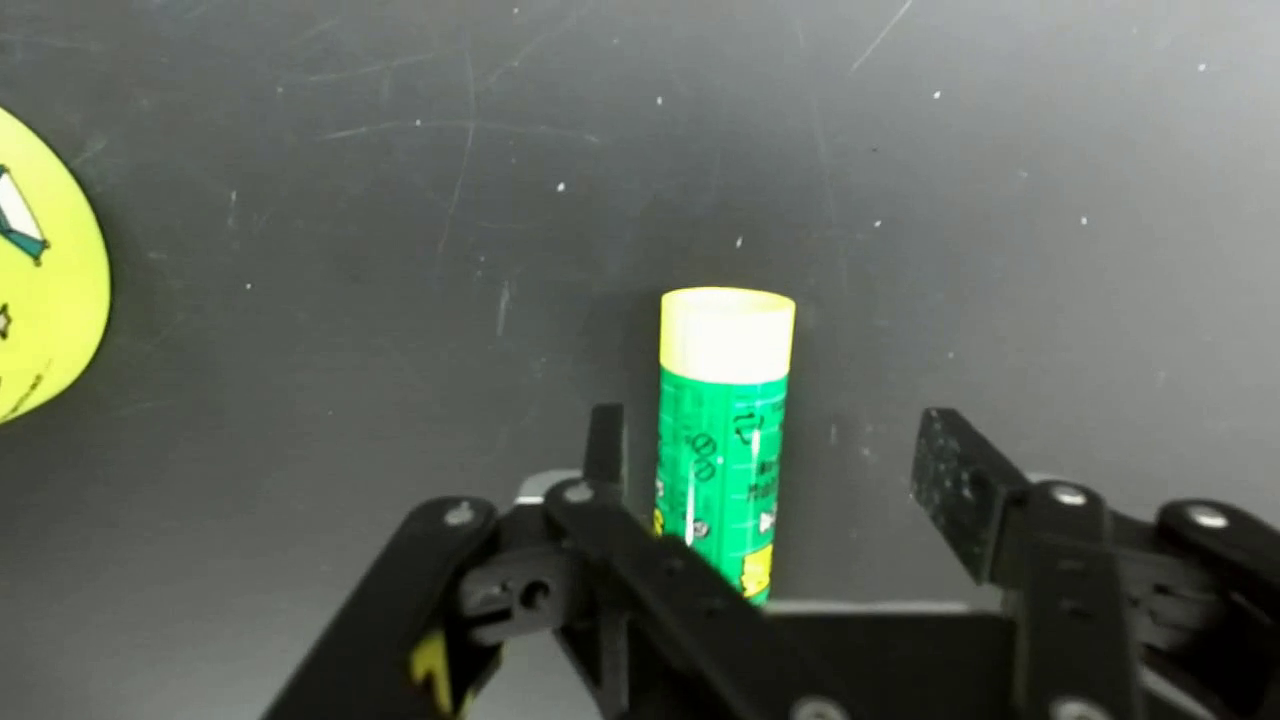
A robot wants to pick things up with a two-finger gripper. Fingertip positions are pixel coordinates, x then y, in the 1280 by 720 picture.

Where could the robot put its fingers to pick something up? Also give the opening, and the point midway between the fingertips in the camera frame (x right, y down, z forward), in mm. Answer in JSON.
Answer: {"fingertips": [[615, 427], [810, 429]], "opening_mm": 51, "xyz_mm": [18, 17, 190]}

